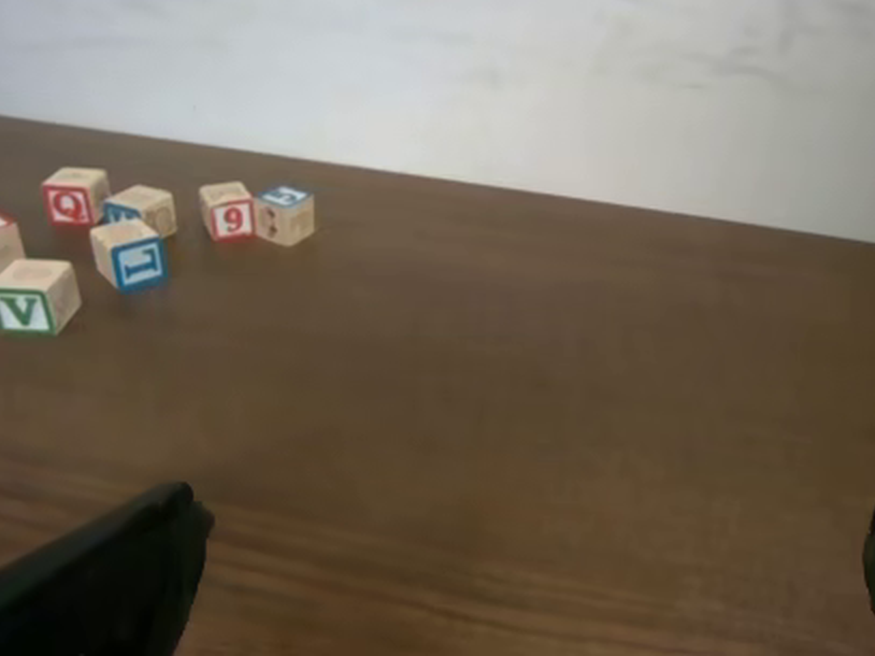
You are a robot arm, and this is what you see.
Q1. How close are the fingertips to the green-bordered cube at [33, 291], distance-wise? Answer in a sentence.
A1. From the fingertips, the distance to the green-bordered cube at [33, 291] comes to 38.2 centimetres.

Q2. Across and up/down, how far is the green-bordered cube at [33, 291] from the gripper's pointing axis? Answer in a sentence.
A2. In the gripper's own frame, pointing the fingers straight at the green-bordered cube at [33, 291] calls for a shift of 26.7 centimetres left and 9.4 centimetres down.

